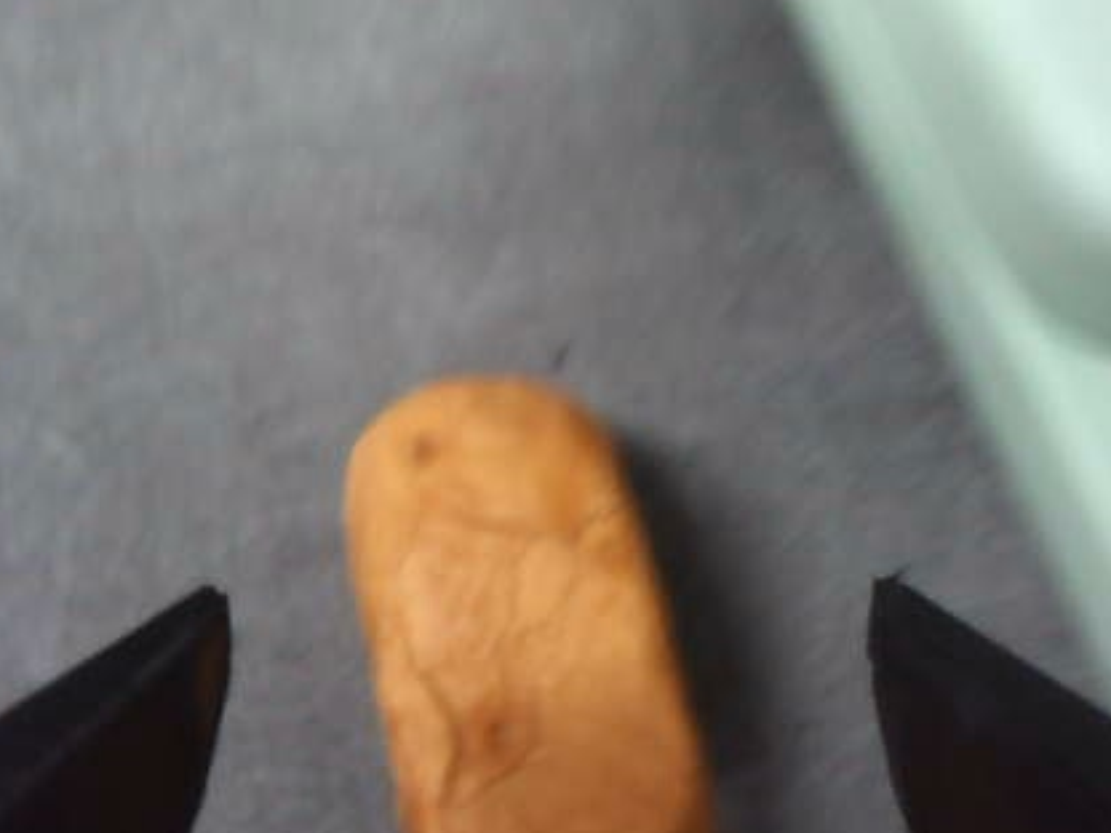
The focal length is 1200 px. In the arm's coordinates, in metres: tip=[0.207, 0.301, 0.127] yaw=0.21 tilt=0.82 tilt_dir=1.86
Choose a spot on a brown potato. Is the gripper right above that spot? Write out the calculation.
Brown potato: pixel (554, 786)
Spot straight below the gripper: (578, 698)
Offset right in the picture ≈ -0.003 m
Offset up in the picture ≈ -0.012 m
Picture right, in the arm's axes = (cos(yaw), sin(yaw)) = (cos(0.21), sin(0.21)) = (0.978, 0.208)
Picture up, in the arm's axes = (-sin(yaw), cos(yaw)) = (-0.208, 0.978)
Move = offset right × picture right + offset up × picture up = -0.003 × (0.978, 0.208) + (-0.012) × (-0.208, 0.978) = (0.000, -0.012) m
New position = tip + move = (0.207, 0.301) + (0.000, -0.012) = (0.207, 0.289) m
Distance to move = √(0.000² + (-0.012)²) = 0.012 m
Lined up (within 0.02 m)? 0.012 < 0.02, so yes
